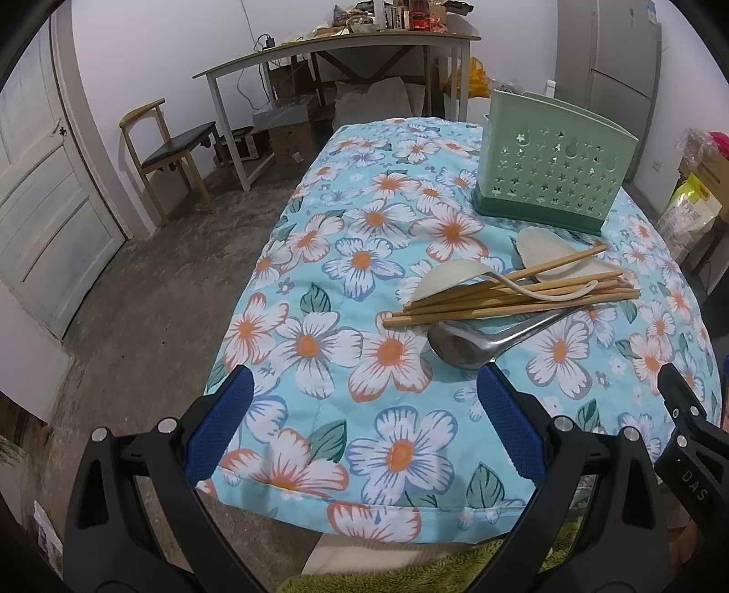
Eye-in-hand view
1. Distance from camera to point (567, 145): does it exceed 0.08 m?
Yes.
